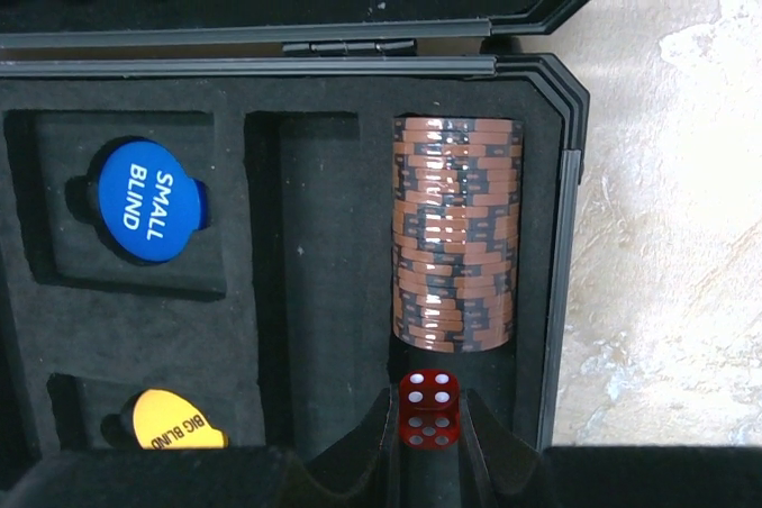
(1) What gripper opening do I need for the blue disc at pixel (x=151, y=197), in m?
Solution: 0.047
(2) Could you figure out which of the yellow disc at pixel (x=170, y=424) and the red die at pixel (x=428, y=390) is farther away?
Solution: yellow disc
